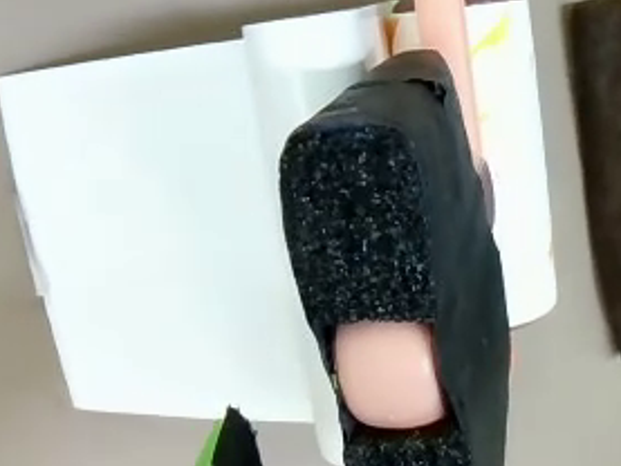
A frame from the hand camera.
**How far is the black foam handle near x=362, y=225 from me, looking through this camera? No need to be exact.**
Approximately 4 in.

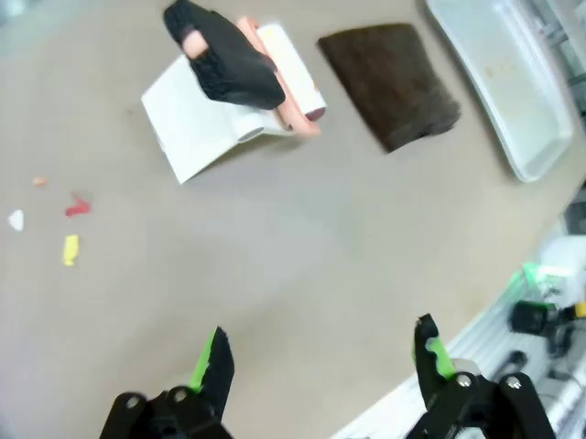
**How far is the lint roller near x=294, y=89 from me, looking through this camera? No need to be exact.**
Approximately 11 in.

